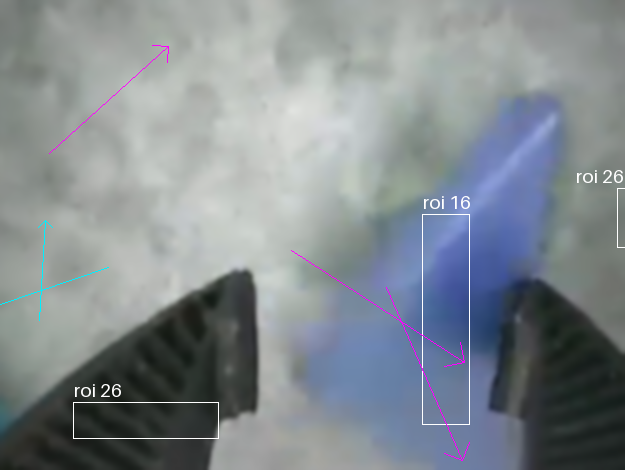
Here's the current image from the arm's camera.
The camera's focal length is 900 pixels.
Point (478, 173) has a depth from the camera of 11.6 centimetres.
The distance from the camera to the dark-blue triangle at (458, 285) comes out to 12.2 centimetres.
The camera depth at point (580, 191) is 12.2 centimetres.
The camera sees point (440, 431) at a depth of 13.6 centimetres.
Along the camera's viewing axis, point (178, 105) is 11.5 centimetres out.
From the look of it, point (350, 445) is 14.2 centimetres from the camera.
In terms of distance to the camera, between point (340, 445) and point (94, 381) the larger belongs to point (340, 445).
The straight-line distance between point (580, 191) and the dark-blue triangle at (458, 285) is 2.1 centimetres.
